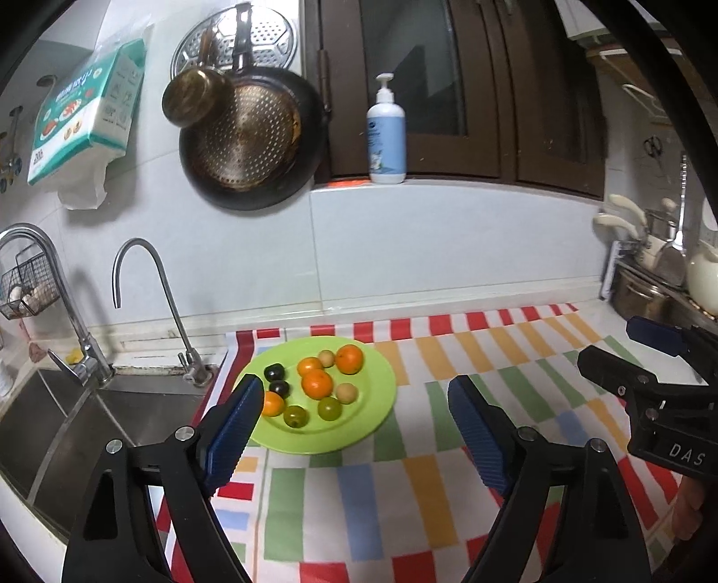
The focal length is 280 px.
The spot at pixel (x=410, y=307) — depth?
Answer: 18.7 in
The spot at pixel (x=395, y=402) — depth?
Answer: 13.2 in
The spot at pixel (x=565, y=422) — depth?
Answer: 10.0 in
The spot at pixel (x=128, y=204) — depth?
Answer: 13.3 in
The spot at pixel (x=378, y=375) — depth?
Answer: 14.3 in
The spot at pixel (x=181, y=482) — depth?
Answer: 2.0 in
